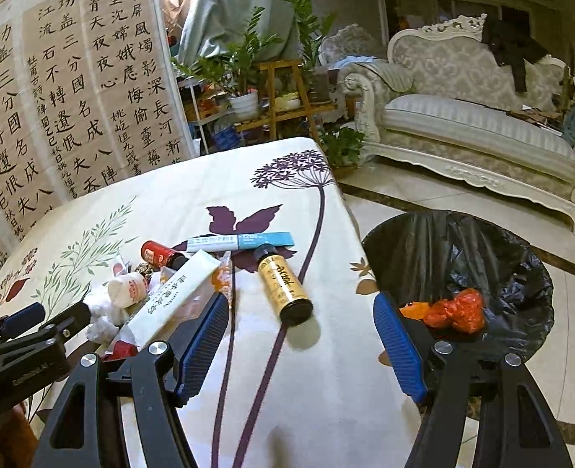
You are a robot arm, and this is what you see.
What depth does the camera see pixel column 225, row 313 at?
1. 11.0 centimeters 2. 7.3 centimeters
1

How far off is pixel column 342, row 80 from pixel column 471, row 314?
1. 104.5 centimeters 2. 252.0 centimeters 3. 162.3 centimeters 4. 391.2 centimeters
3

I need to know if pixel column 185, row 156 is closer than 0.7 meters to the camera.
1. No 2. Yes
1

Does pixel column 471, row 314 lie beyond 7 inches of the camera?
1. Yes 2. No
1

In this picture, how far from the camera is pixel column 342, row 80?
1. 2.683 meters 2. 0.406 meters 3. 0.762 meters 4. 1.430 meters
4

